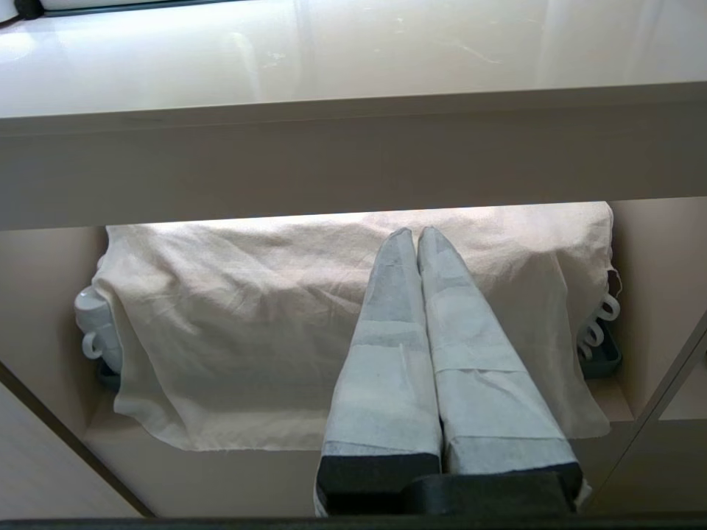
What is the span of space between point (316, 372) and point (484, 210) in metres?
0.339

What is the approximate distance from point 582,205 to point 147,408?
0.700m

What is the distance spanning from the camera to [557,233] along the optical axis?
2.088 feet

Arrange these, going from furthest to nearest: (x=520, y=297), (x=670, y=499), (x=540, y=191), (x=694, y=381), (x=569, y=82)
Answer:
1. (x=670, y=499)
2. (x=694, y=381)
3. (x=520, y=297)
4. (x=540, y=191)
5. (x=569, y=82)

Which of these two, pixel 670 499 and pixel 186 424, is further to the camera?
pixel 670 499

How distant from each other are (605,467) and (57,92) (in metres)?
0.887

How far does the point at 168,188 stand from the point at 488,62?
27.6cm

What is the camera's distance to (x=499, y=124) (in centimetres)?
35.2

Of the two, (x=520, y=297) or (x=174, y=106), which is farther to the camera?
(x=520, y=297)

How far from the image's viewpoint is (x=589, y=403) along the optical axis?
2.195 feet

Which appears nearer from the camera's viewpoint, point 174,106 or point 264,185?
point 174,106

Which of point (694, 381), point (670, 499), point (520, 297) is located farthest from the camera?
point (670, 499)

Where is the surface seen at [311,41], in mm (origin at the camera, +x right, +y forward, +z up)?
(-37, 440, 203)

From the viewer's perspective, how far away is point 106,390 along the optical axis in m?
0.765

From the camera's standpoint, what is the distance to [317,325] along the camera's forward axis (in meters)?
0.675

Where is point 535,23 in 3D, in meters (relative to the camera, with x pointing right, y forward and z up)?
(0.167, 0.435, 0.222)

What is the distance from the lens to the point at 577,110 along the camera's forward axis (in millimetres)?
343

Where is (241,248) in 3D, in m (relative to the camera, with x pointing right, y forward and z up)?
(-0.160, 0.702, 0.024)

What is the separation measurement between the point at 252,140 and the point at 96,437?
1.948ft

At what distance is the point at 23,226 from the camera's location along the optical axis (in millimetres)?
437

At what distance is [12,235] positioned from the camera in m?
0.606

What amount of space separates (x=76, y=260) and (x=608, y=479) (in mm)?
929

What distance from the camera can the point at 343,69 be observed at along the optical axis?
0.382 metres
